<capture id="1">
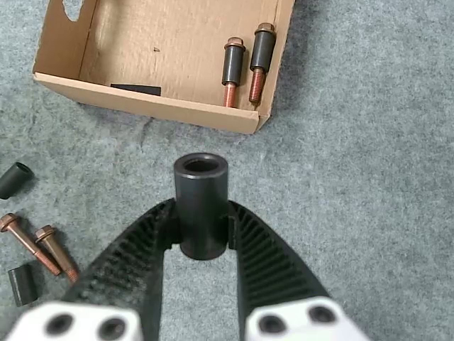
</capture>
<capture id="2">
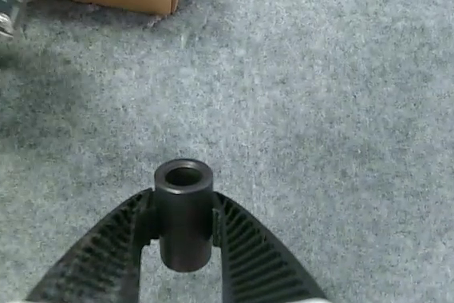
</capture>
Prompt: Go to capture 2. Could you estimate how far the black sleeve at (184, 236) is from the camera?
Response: The z-distance from the camera to the black sleeve at (184, 236) is 12.5 cm.

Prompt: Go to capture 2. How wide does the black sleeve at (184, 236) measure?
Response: Side to side, the width of the black sleeve at (184, 236) is about 1.8 cm.

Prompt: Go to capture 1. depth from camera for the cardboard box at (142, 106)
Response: The cardboard box at (142, 106) has a depth from the camera of 27.7 cm.

